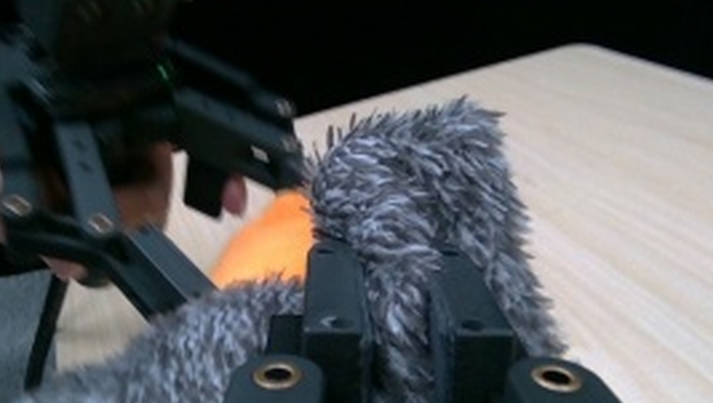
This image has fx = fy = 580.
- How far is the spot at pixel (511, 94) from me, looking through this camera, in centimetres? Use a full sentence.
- The camera sees the spot at pixel (511, 94) at a depth of 58.7 cm.
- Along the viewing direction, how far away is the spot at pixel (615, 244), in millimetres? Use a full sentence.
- The camera sees the spot at pixel (615, 244) at a depth of 366 mm.
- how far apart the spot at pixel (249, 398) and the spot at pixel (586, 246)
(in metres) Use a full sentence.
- In the real scene, the spot at pixel (249, 398) and the spot at pixel (586, 246) are separated by 0.342 m, point to point.
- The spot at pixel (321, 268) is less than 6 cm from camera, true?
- No.
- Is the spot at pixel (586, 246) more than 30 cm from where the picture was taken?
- Yes.
